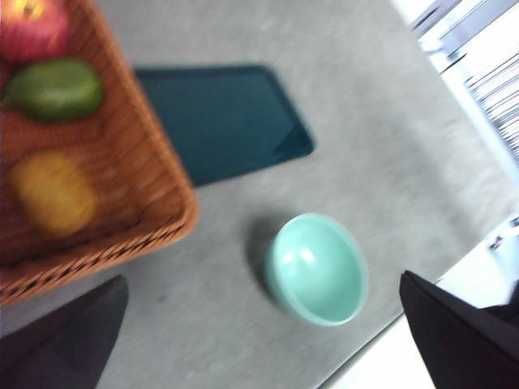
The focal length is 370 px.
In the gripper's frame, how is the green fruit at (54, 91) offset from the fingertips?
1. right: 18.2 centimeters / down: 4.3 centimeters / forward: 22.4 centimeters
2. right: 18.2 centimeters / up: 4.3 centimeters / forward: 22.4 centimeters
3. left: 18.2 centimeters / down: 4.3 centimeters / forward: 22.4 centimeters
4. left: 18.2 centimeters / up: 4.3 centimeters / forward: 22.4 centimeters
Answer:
4. left: 18.2 centimeters / up: 4.3 centimeters / forward: 22.4 centimeters
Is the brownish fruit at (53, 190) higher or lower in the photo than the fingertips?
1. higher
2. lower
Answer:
1. higher
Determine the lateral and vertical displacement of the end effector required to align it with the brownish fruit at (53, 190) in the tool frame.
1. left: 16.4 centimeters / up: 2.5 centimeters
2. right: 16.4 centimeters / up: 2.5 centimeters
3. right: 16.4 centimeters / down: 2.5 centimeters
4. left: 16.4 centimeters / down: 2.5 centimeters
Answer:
4. left: 16.4 centimeters / down: 2.5 centimeters
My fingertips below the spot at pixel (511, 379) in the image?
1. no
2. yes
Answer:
1. no
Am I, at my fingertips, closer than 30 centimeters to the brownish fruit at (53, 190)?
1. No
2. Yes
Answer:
2. Yes
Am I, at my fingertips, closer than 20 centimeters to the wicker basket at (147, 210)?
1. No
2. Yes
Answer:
1. No
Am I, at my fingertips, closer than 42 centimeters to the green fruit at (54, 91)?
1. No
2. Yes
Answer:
2. Yes
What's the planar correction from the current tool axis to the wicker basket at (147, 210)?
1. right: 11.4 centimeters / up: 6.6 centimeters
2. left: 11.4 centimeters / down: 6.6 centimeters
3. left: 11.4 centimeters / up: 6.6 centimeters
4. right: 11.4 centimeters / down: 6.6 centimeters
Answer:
2. left: 11.4 centimeters / down: 6.6 centimeters
